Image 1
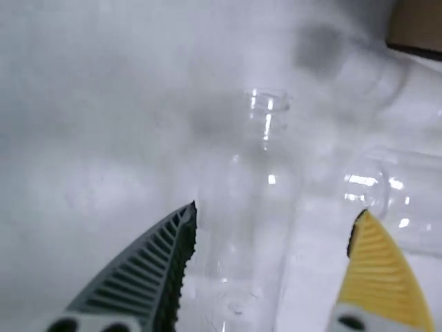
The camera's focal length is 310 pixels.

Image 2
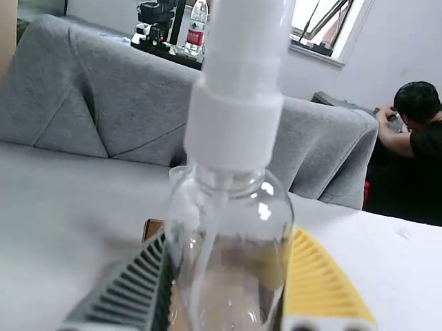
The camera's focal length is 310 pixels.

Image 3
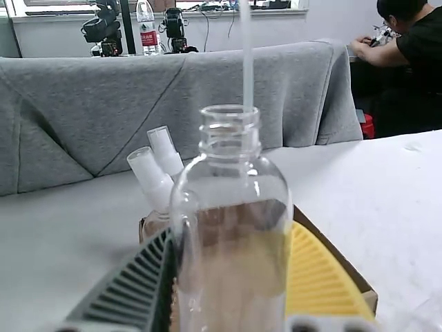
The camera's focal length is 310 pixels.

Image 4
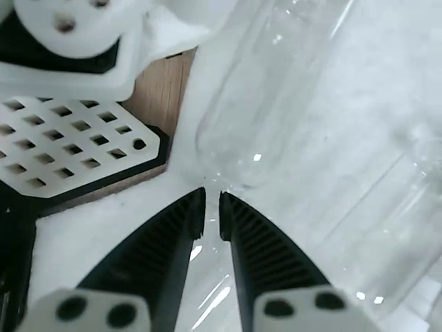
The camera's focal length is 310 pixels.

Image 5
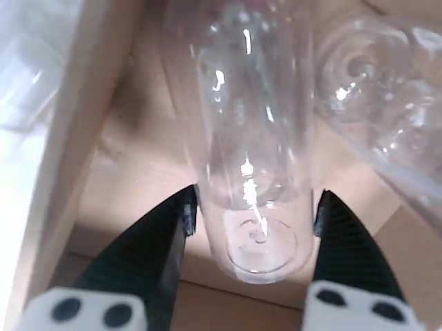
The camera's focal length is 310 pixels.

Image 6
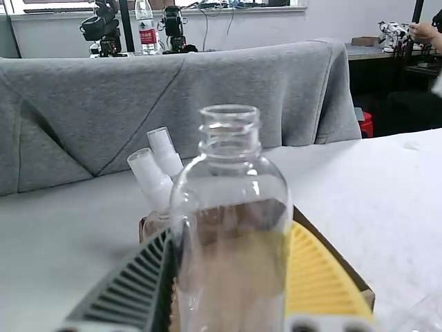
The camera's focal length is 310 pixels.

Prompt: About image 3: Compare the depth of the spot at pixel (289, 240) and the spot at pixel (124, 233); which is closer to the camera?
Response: spot at pixel (289, 240)

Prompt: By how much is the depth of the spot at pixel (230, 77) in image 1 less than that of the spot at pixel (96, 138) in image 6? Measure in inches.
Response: 10.2

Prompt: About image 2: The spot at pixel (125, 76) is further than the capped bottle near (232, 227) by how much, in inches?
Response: 10.2

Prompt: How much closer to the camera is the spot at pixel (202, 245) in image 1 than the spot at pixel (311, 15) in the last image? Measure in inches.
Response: 79.7

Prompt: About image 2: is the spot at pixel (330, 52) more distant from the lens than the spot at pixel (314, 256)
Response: yes

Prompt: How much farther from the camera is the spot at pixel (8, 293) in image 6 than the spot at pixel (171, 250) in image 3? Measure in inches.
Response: 7.5

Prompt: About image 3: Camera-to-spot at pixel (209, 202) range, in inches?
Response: 3.7

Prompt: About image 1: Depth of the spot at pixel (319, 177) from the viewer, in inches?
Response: 5.8

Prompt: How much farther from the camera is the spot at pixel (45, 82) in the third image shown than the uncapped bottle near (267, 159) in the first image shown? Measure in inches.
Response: 6.9

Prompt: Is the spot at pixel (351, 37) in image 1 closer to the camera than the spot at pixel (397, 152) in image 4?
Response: yes

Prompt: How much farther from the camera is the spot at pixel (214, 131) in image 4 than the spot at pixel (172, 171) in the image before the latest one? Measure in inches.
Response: 1.2

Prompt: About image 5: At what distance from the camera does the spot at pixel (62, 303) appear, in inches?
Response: 2.9

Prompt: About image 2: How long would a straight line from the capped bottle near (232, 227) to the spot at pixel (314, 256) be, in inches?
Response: 1.2

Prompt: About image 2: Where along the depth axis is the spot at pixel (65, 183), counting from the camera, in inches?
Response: 15.4

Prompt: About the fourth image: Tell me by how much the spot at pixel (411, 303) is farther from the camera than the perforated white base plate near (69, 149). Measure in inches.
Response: 1.6

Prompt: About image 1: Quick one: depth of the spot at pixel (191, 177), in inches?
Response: 5.8

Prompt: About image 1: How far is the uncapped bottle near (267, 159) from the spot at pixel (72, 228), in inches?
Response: 4.0

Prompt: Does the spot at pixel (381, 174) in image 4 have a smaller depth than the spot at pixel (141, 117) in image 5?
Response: no

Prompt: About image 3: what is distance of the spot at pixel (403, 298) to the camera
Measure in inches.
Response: 9.9

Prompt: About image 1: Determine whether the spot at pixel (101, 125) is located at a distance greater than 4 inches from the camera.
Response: yes

